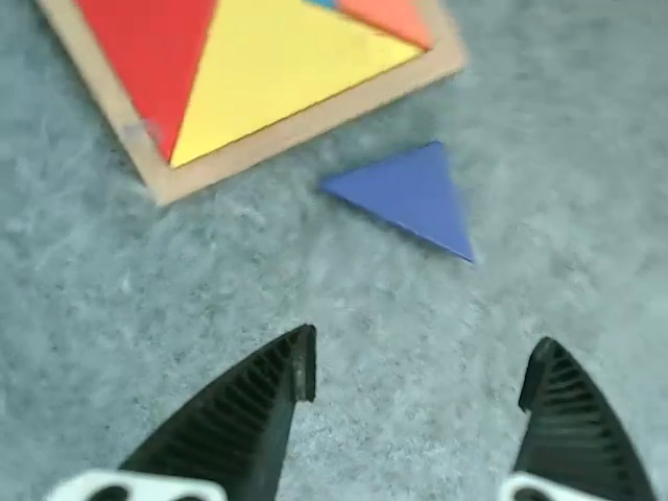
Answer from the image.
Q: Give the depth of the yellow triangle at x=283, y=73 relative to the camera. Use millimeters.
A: 160 mm
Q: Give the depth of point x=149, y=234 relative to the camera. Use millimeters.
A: 172 mm
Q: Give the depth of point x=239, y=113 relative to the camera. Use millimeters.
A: 160 mm
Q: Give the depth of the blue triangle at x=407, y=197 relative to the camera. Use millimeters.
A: 172 mm
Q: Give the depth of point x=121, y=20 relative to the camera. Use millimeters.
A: 150 mm
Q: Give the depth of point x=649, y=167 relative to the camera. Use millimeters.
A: 194 mm
